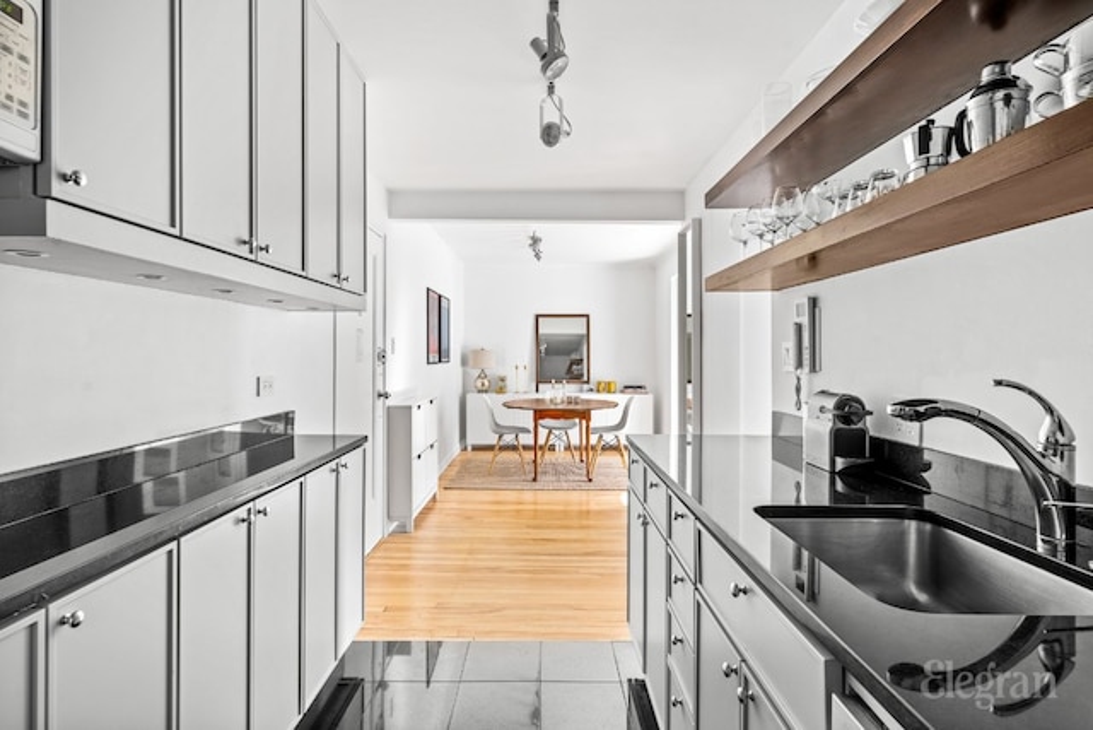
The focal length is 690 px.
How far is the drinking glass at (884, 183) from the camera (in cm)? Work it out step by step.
Opposite edges: (866, 194), (900, 178)
True size ≈ 8.9 cm
Size in the image = √((900 - 866)² + (194 - 178)²) = 38 px
Distance = focal length × true size / size in the image = 690 × 8.9 / 38 = 161.6 cm
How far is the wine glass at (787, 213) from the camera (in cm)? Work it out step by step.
Opposite edges: (784, 188), (788, 239)
True size ≈ 14.4 cm
Size in the image = √((788 - 784)² + (239 - 188)²) = 51 px
Distance = focal length × true size / size in the image = 690 × 14.4 / 51 = 194.8 cm
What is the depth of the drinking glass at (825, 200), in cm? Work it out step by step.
Opposite edges: (822, 182), (822, 223)
True size ≈ 11.3 cm
Size in the image = 223 - 182 = 41 px
Distance = focal length × true size / size in the image = 690 × 11.3 / 41 = 190.2 cm
